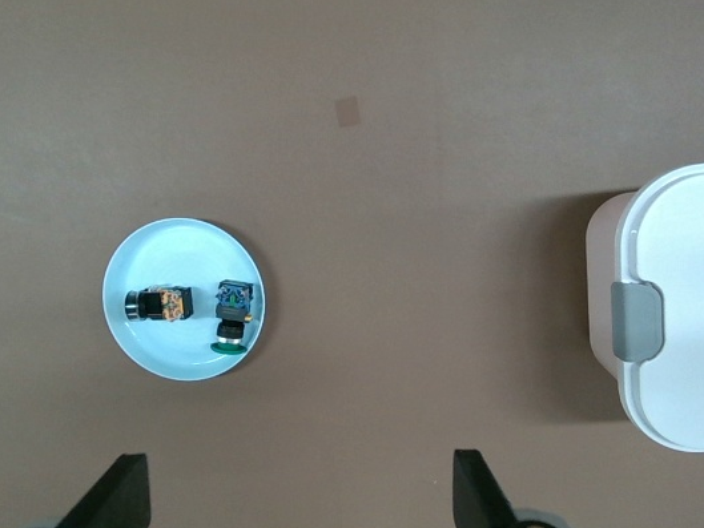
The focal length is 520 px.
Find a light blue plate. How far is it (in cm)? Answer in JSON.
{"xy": [186, 253], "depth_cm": 58.0}
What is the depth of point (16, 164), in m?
0.583
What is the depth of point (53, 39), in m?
0.561
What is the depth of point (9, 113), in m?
0.576
